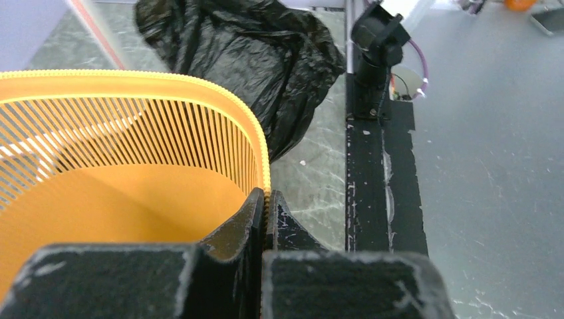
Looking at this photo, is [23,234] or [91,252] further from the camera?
[23,234]

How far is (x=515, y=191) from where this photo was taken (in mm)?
460

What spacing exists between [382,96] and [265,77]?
0.267 meters

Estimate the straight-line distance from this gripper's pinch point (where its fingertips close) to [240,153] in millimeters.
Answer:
76

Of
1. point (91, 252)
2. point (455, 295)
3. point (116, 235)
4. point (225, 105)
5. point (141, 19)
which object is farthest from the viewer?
point (455, 295)

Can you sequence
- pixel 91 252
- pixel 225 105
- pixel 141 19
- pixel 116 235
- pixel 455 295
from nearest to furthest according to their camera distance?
pixel 91 252 → pixel 225 105 → pixel 116 235 → pixel 141 19 → pixel 455 295

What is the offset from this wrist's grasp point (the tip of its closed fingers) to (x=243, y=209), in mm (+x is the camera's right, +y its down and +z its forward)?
(-8, 1, -38)

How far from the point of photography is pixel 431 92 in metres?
0.560

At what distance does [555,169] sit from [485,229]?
0.180 metres

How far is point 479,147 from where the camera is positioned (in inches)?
19.66

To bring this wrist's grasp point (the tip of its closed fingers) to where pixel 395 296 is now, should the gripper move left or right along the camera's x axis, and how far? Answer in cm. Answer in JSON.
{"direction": "right", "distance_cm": 1.8}

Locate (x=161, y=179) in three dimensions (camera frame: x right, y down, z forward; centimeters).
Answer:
(-10.9, 1.7, 26.2)

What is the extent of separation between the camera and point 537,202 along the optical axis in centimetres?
45.1

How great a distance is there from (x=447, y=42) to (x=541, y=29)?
0.728ft

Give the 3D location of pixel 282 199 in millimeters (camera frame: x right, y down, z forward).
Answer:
(1, 17, 126)

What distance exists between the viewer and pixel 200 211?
261 millimetres

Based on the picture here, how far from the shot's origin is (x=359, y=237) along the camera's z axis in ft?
1.417

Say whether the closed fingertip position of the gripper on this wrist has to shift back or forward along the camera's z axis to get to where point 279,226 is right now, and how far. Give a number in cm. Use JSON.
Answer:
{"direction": "back", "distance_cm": 5.6}

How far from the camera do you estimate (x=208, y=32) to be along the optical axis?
29.2cm

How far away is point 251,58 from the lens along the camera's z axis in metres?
0.299

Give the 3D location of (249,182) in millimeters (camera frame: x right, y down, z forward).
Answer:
(-25, 16, 223)

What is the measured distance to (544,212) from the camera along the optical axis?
17.46 inches

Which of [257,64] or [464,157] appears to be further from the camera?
[464,157]

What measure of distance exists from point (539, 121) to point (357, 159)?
355mm

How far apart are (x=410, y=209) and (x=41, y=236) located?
0.452m

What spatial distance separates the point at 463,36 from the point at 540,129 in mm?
263

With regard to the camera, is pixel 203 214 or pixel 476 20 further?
pixel 476 20
